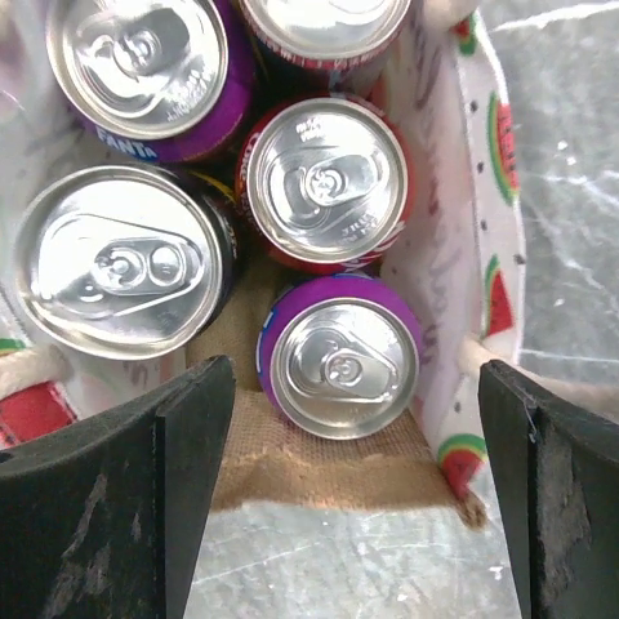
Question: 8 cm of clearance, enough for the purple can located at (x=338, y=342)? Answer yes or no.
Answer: yes

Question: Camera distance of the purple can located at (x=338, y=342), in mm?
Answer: Its depth is about 180 mm.

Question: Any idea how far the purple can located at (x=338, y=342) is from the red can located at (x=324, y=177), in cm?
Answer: Somewhere around 6 cm.

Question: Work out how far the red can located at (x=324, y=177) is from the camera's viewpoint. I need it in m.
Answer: 0.17 m from the camera.

